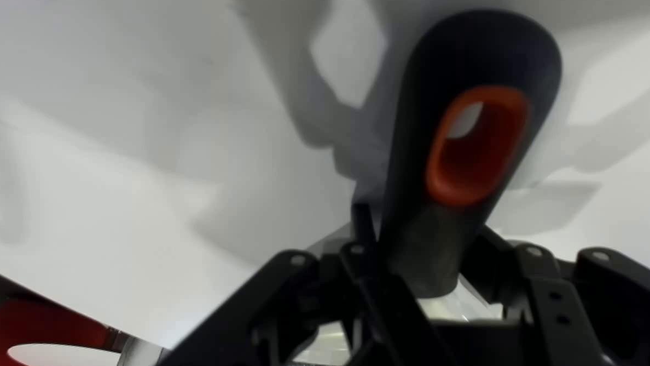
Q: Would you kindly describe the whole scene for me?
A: A black gripper is seen close up at the bottom of the view, with a dark, rounded handle that has an orange-red lined hole near its end. Behind it is a plain white surface crossed by soft grey shadows. Something red and a pale rounded shape are partly visible in the lower left corner.
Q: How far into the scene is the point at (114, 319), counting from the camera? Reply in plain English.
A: Estimated at 296 mm.
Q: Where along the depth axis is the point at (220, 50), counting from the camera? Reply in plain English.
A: 110 mm.
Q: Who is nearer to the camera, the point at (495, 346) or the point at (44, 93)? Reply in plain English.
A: Going with the point at (495, 346).
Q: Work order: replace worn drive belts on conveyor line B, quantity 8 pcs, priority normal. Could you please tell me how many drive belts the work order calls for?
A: 8 pcs
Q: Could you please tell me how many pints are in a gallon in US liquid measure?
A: There are eight US liquid pints in one US gallon.
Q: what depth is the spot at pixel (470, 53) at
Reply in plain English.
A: I'd say 84 mm.
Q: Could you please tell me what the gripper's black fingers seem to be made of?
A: Probably black plastic
